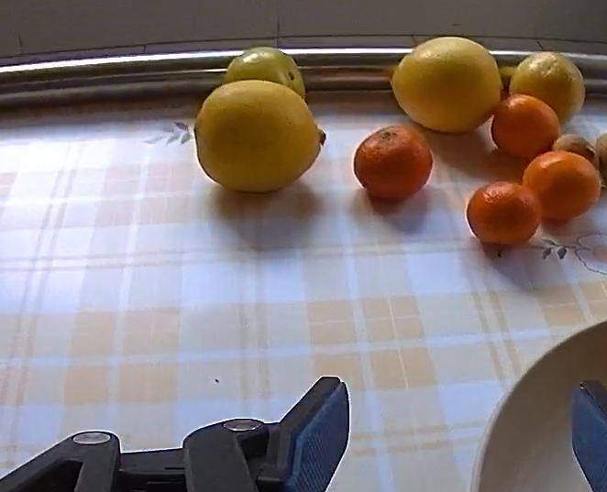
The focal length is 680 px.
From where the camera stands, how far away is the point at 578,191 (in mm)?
326

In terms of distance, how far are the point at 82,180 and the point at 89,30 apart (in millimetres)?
1187

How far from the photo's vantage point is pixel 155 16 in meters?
1.405

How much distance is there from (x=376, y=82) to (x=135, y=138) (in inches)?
5.97

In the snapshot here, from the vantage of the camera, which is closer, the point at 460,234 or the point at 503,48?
the point at 460,234

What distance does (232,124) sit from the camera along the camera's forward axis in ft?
1.064

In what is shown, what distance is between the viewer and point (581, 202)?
32.8cm

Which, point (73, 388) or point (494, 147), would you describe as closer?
point (73, 388)

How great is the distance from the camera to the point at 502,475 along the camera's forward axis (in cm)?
22.1

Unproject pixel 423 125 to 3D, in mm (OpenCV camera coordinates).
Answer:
(68, -70, 389)

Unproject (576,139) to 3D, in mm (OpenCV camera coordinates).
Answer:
(147, -58, 350)

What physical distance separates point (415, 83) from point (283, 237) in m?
0.119

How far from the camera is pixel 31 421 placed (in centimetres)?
25.9

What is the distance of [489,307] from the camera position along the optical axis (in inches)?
11.81

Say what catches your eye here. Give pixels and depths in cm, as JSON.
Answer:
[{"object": "counter", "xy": [10, 273], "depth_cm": 31.6}]

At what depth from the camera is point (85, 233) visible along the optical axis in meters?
0.337

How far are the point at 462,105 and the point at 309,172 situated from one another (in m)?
0.093

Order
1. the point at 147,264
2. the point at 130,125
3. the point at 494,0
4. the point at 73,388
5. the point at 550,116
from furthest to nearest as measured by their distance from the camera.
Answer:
1. the point at 494,0
2. the point at 130,125
3. the point at 550,116
4. the point at 147,264
5. the point at 73,388
